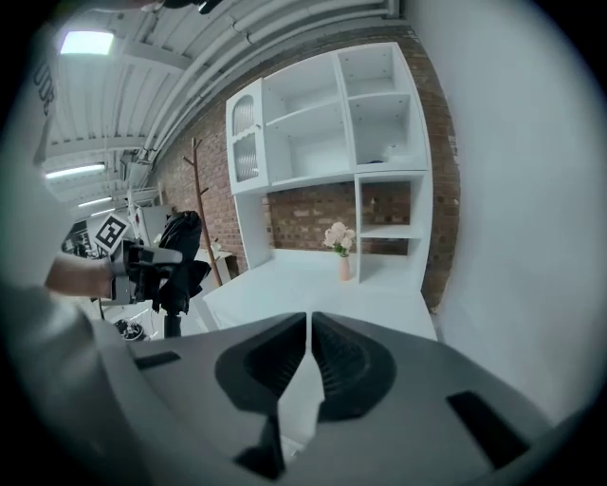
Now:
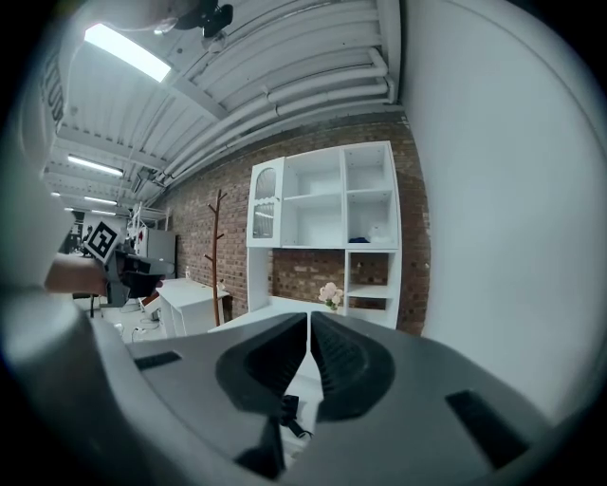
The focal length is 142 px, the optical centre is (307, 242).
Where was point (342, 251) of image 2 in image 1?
[351, 182]
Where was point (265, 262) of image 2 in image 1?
[260, 212]
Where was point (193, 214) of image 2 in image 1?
[183, 181]
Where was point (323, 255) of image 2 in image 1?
[327, 194]
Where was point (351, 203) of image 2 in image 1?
[356, 118]
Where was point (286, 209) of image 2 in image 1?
[272, 138]
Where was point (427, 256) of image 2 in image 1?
[456, 190]
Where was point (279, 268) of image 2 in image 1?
[277, 216]
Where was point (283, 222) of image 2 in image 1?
[269, 154]
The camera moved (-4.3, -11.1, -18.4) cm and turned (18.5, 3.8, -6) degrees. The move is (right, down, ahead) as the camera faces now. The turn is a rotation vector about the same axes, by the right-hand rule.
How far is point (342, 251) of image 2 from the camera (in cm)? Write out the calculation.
Match in image 1: (351, 182)
Lens distortion: small
With the camera's turn undone = (351, 182) rotated by (-18.5, -3.8, 6) degrees = (341, 235)
Parallax in y = 235 − 251 = -16 px
Pixels from centre = 235 − 242 = -7 px
Depth = (focal length × move down − pixels from centre × move ahead) / parallax = (142 × (-11.1) − (-7) × (-18.4)) / (-16) = (-1576.2 − 128.8) / (-16) = -1705 / (-16) = 106.6 cm
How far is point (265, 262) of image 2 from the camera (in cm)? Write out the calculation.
Match in image 1: (260, 212)
Lens distortion: small
With the camera's turn undone = (260, 212) rotated by (-18.5, -3.8, 6) degrees = (251, 253)
Parallax in x = 251 − 265 = -14 px
Pixels from centre = 251 − 307 = -56 px
Depth = (focal length × move right − pixels from centre × move ahead) / parallax = (142 × (-4.3) − (-56) × (-18.4)) / (-14) = (-610.6 − 1030.4) / (-14) = -1641 / (-14) = 117.2 cm
